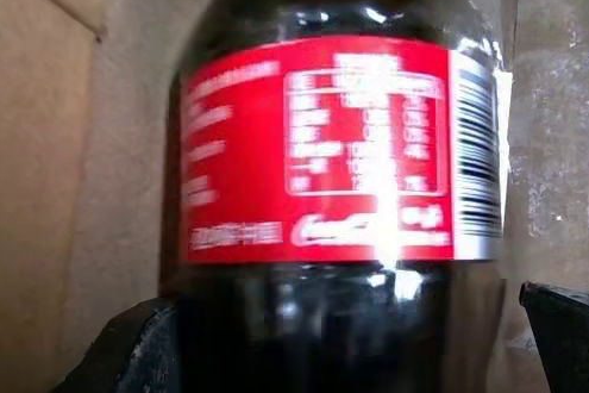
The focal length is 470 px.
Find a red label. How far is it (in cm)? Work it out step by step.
Position in the image: (317, 139)
Edges: (318, 38), (318, 261)
Size in the image = 261 − 38 = 223 px
True size ≈ 3.4 cm
Distance from the camera = focal length × true size ÷ size in the image = 470 × 3.4 ÷ 223 = 7.2 cm
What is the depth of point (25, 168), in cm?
8.4
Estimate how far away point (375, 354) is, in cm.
7.2
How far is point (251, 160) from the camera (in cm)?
7.6
